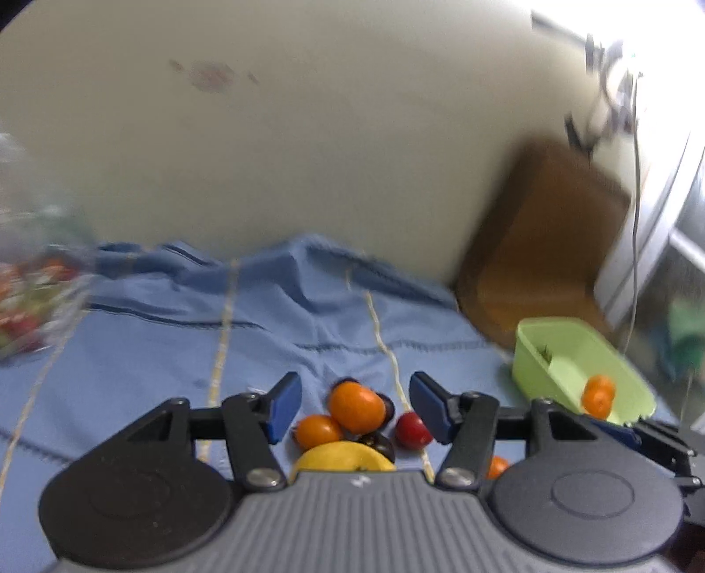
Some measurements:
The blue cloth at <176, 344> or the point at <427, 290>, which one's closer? The blue cloth at <176, 344>.
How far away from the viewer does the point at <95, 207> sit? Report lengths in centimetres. 25.1 centimetres.
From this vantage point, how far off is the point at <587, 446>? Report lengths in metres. 0.059 metres.
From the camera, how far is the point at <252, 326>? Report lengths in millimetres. 284 millimetres.
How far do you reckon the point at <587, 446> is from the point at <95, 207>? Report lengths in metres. 0.408 metres.
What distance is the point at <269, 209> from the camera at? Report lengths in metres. 0.325 metres.
